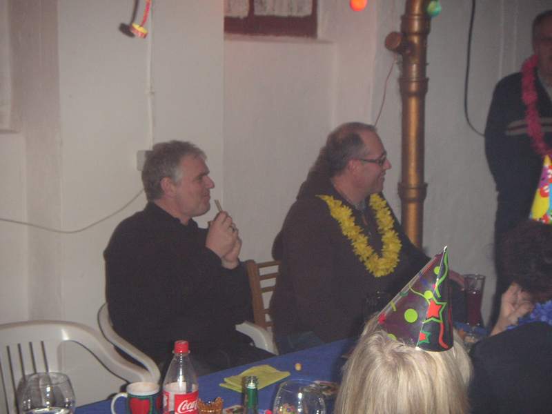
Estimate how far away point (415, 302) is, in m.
1.511
